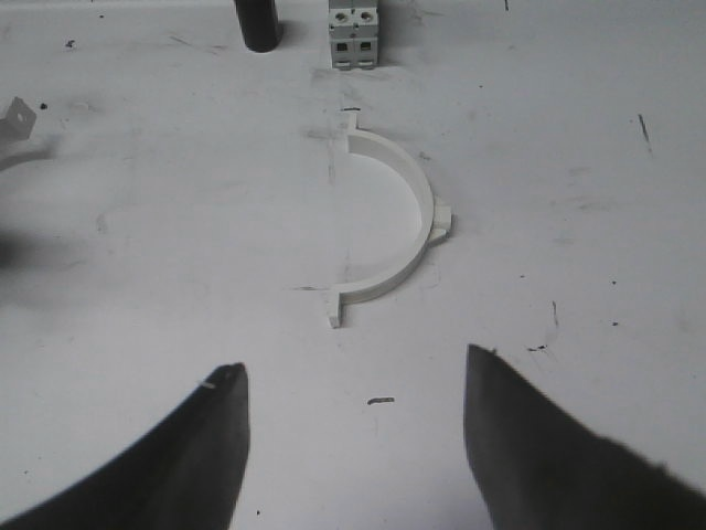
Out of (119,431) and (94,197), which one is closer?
(119,431)

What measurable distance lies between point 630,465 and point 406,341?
25.7 cm

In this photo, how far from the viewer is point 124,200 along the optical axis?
14.93 inches

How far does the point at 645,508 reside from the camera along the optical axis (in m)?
0.062

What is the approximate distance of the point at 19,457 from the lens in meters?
0.306

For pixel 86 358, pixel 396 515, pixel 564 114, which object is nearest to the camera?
pixel 396 515

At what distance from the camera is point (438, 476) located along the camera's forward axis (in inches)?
11.60

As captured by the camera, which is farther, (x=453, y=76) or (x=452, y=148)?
(x=453, y=76)

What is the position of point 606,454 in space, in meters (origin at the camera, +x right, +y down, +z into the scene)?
(0.036, 0.028, 0.076)

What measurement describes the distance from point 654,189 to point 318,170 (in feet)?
0.752

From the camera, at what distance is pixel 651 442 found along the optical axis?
11.76 inches

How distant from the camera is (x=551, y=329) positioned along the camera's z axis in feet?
1.079

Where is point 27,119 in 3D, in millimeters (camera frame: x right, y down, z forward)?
(-238, -98, 404)

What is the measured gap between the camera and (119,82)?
1.402 feet

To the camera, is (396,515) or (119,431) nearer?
(396,515)

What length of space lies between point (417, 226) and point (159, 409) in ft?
0.640

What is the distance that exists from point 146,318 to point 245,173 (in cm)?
12.0

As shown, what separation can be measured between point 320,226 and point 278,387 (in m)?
0.109

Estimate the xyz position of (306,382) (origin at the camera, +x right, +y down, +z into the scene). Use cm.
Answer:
(-2.6, 7.6, 32.0)

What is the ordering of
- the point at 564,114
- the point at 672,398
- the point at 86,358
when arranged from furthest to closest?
the point at 564,114, the point at 86,358, the point at 672,398

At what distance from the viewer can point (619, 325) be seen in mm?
328

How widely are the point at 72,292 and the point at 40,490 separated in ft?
0.383

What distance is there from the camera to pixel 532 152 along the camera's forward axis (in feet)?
1.266
